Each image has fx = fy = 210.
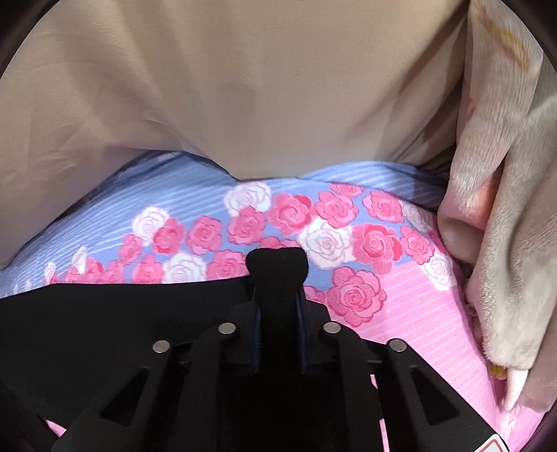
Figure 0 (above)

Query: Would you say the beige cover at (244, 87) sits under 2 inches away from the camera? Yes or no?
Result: No
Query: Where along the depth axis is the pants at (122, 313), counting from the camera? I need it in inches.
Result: 4.7 inches
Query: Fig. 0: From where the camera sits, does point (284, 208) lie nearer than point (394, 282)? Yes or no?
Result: No
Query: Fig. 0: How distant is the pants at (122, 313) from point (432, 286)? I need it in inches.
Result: 8.5 inches
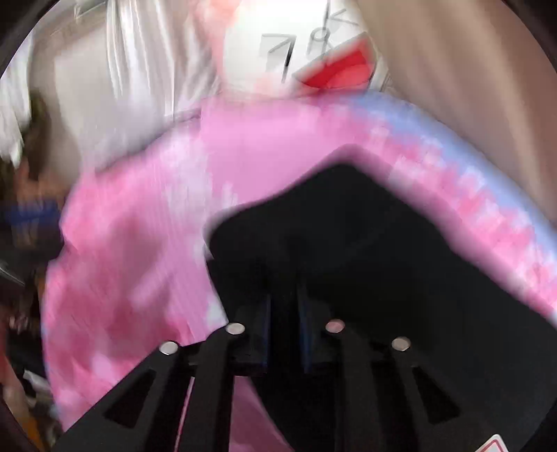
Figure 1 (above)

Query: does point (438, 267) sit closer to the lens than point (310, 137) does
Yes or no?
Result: Yes
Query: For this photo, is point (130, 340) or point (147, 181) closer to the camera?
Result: Point (130, 340)
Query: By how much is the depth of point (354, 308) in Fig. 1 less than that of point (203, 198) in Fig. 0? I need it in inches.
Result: 2.1 inches
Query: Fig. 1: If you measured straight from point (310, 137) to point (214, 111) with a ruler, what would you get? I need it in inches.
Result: 11.5 inches
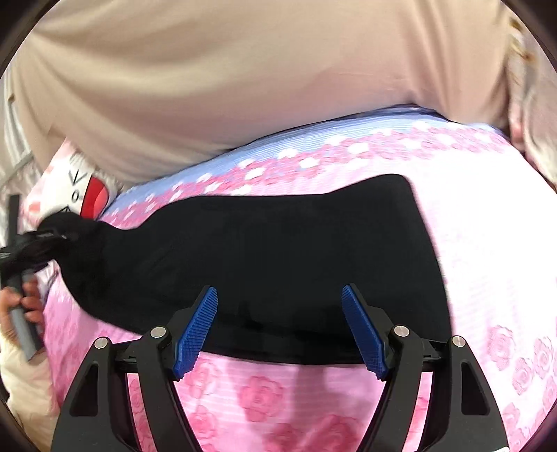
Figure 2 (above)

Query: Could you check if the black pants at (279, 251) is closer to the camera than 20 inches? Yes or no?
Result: Yes
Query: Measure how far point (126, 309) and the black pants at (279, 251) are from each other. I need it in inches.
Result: 8.5 inches
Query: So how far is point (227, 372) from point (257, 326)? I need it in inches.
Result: 1.9 inches
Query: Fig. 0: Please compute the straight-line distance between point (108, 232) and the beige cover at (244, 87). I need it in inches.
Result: 7.0 inches
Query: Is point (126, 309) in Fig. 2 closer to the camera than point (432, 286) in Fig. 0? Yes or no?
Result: No
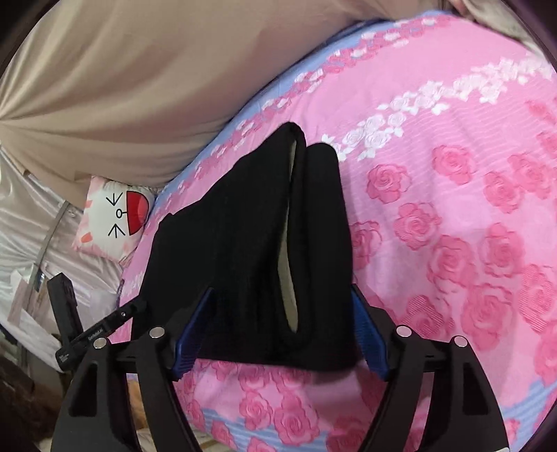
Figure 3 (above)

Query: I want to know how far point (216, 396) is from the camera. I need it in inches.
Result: 5.7 inches
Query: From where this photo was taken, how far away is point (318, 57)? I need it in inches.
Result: 14.5 inches
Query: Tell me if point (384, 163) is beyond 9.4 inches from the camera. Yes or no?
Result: No
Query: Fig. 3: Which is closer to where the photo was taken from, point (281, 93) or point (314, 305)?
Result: Point (314, 305)
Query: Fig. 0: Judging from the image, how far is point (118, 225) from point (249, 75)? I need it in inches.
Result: 6.8 inches
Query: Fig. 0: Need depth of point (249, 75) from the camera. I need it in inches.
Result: 3.8 inches
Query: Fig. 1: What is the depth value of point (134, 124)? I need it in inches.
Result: 13.8 inches
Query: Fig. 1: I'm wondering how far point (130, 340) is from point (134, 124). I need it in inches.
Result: 17.6 inches
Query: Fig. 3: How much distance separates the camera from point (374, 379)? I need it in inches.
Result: 3.4 inches
